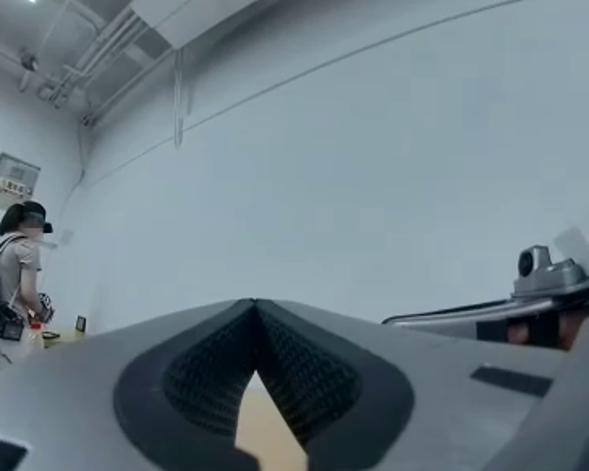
**If you stretched a string from the surface at (230, 220) straight to the surface at (369, 47), how long would it be? [cm]**
112.1 cm

**Roughly how far is the surface at (288, 67) from the surface at (164, 130) in the actual scene? [cm]**
105.2 cm

**Tell me the distance from the viewpoint to the surface at (57, 298). [cm]**
184.1 cm

**How much farther away does the surface at (164, 130) sit than the surface at (230, 220)? [cm]**
40.2 cm

**For this image, is the camera closer to the surface at (225, 156) or not, when compared with the surface at (463, 78)?**
no

**Now find how far the surface at (57, 298) is from the surface at (225, 156). [cm]**
239.3 cm

**Compute the depth of the surface at (369, 47) in camera coordinates. [cm]**
98.9 cm

**How far back from the lens is the surface at (288, 67)? [cm]**
117.6 cm

